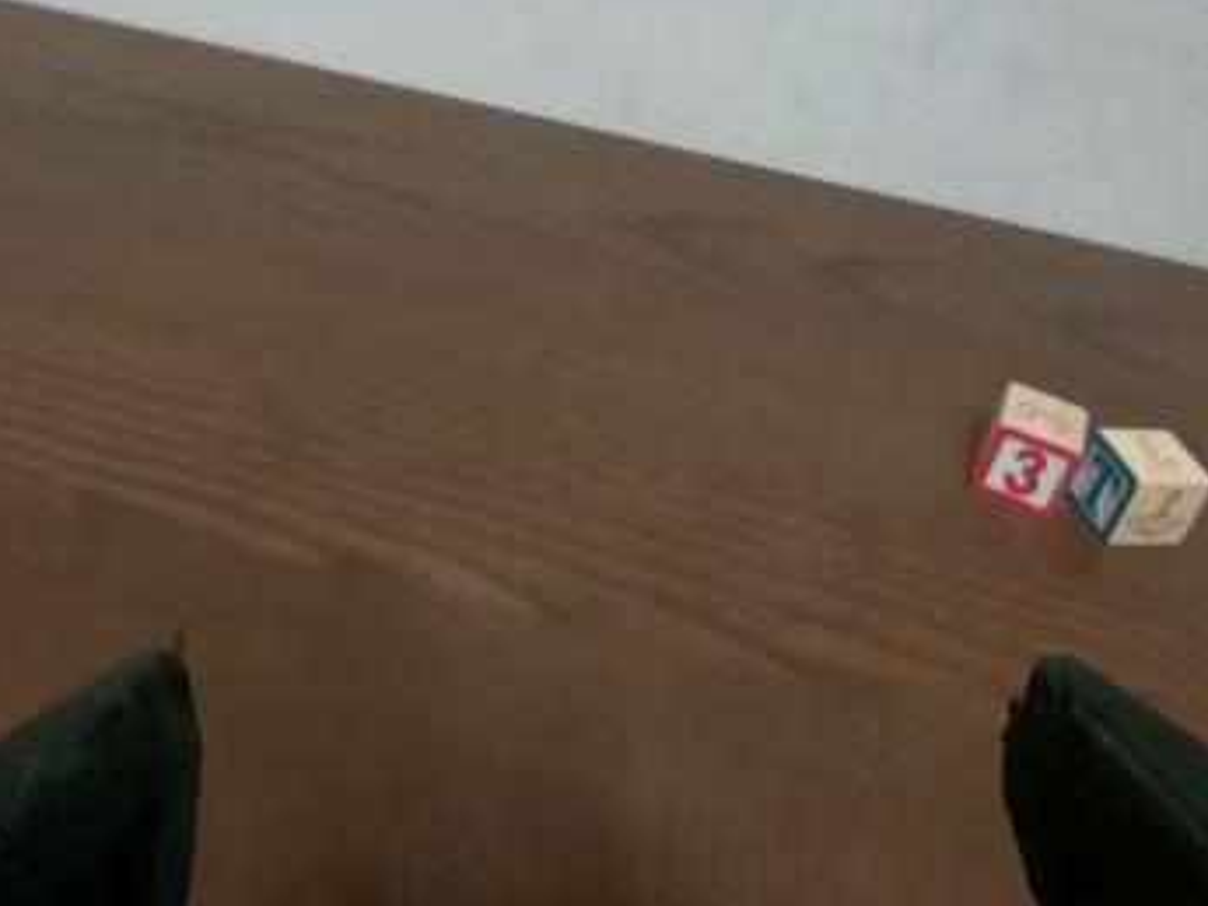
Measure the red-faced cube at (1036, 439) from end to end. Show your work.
Real size ~ 4.0 cm
Opposite edges: (1012, 501), (1053, 397)
Apparent size = sqrt((1053 - 1012)**2 + (501 - 397)**2) = 112 px
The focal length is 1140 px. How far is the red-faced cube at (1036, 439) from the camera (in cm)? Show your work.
Depth = focal length * real size / apparent size = 1140 * 4.0 / 112 = 40.7 cm
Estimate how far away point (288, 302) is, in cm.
43.1
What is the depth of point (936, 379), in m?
0.47
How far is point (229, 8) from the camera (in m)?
0.61
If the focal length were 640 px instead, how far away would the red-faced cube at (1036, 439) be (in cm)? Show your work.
Depth = focal length * real size / apparent size = 640 * 4.0 / 112 = 22.9 cm
